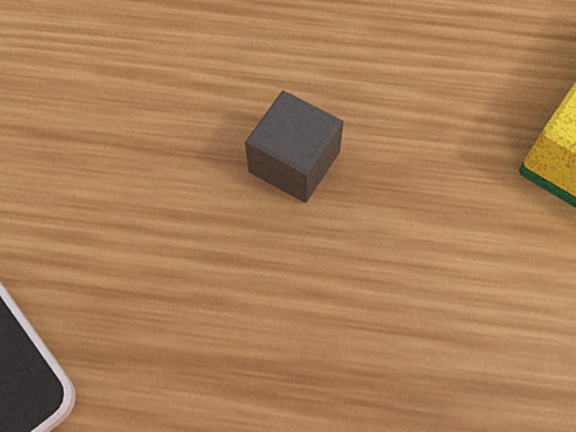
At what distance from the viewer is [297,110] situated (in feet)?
0.883

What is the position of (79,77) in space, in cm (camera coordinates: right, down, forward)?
(-9.1, -6.1, 30.9)

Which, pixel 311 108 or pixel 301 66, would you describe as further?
pixel 301 66

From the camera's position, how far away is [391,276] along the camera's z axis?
0.270 meters

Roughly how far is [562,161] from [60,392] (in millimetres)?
200

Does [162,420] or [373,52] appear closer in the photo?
[162,420]

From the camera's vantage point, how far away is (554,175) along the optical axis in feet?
0.893

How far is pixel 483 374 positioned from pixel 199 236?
119 millimetres

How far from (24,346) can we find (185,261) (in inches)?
2.57

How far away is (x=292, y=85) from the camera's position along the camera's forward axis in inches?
12.07

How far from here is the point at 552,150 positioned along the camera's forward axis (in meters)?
0.262

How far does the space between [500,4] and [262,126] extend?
0.137 meters

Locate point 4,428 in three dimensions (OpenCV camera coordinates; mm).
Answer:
(-97, 73, 241)

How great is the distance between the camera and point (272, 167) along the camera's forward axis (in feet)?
0.889

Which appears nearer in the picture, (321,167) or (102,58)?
(321,167)

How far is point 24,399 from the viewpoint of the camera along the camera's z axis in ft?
0.803

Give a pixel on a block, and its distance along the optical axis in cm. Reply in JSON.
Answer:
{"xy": [293, 146], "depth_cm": 26.3}

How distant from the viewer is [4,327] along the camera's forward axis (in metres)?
0.255
